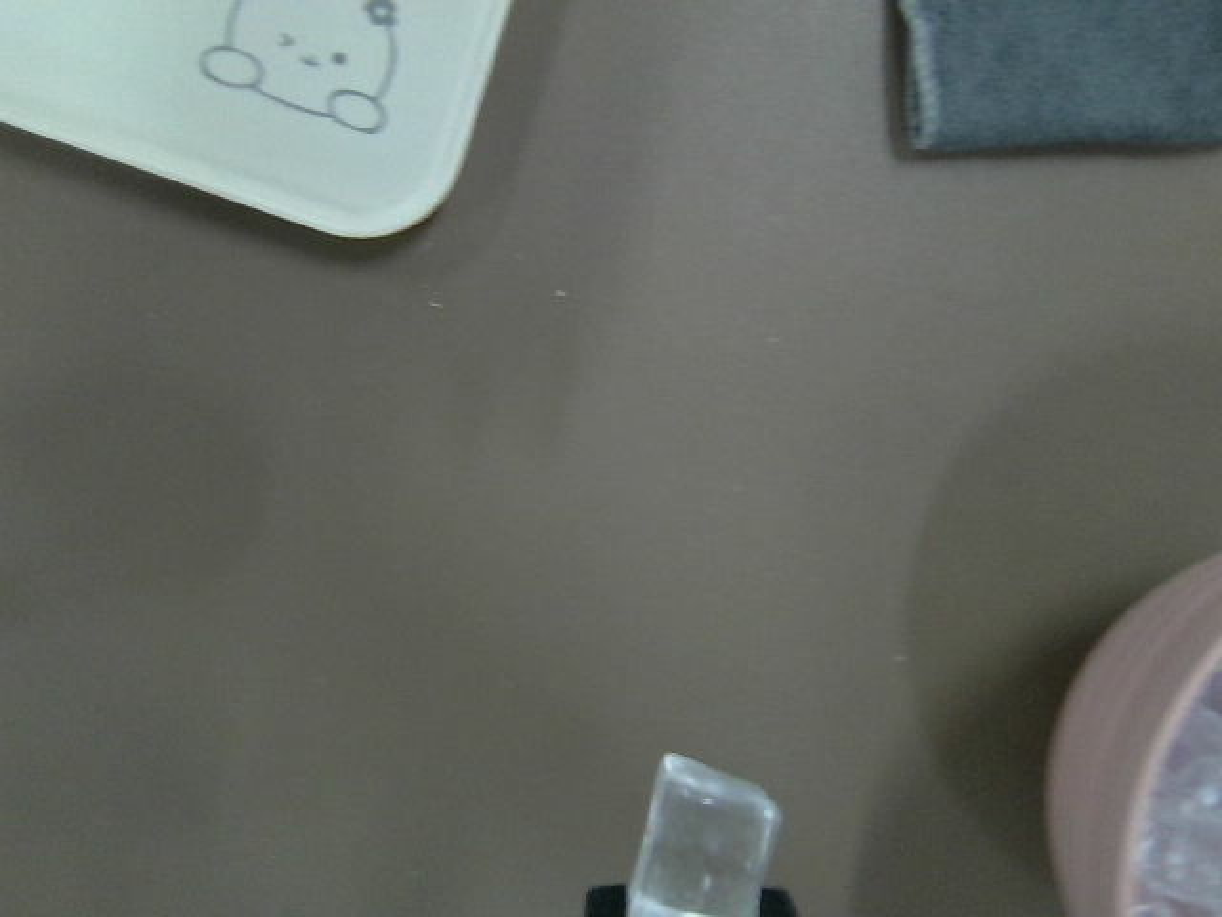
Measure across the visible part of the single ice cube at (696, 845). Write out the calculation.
True size ≈ 2.1 cm
Opposite edges: (643, 832), (769, 863)
Size in the image = √((769 - 643)² + (863 - 832)²) = 130 px
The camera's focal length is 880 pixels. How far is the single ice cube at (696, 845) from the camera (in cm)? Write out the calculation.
Depth = focal length × true size / size in the image = 880 × 2.1 / 130 = 14.2 cm
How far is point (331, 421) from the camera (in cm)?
29.5
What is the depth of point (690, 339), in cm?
30.3
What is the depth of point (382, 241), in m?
0.29
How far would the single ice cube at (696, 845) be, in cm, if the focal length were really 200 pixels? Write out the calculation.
Depth = focal length × true size / size in the image = 200 × 2.1 / 130 = 3.2 cm
